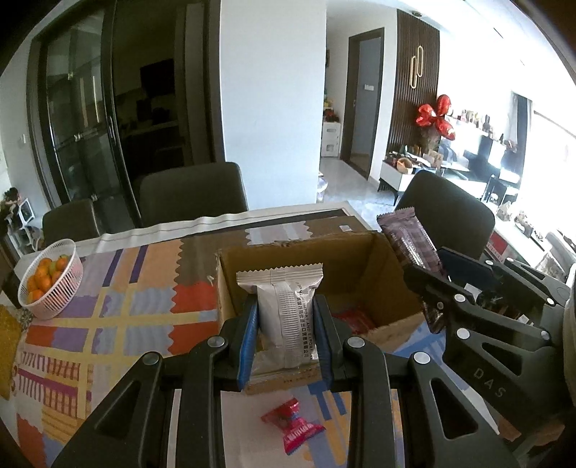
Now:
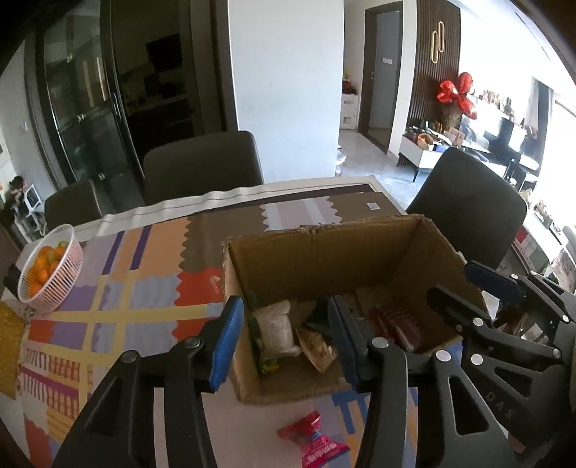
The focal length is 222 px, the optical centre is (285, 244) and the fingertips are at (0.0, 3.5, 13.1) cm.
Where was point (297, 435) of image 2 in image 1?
[278, 418]
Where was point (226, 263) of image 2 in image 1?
[218, 270]
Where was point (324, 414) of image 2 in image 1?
[301, 401]
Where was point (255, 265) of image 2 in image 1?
[241, 274]
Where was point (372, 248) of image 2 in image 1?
[335, 259]
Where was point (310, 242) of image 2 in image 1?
[283, 254]
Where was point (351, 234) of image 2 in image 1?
[315, 247]
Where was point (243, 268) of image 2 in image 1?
[231, 277]
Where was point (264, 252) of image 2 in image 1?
[247, 262]
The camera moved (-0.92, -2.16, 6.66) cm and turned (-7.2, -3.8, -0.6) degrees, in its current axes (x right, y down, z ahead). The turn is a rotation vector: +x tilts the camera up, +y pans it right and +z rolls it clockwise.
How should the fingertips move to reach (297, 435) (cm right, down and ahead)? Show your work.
Same point in image 1: (278, 418)
Lens distortion: too large to triangulate
Depth ≈ 18.0 cm
Right of the camera ≈ 1.3 cm
Down from the camera ≈ 21.4 cm
Offset = (right, down, depth) - fingertips = (1.3, 21.4, 18.0) - (0.0, 3.5, 13.1) = (1.3, 17.9, 4.9) cm
Is that point where the fingertips would close? no
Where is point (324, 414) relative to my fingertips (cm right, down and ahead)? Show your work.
Same point in image 1: (301, 401)
Lens distortion: too large to triangulate
Depth ≈ 21.0 cm
Right of the camera ≈ 4.7 cm
Down from the camera ≈ 20.8 cm
Offset = (right, down, depth) - fingertips = (4.7, 20.8, 21.0) - (0.0, 3.5, 13.1) = (4.7, 17.3, 7.9) cm
Is that point where the fingertips would close? no
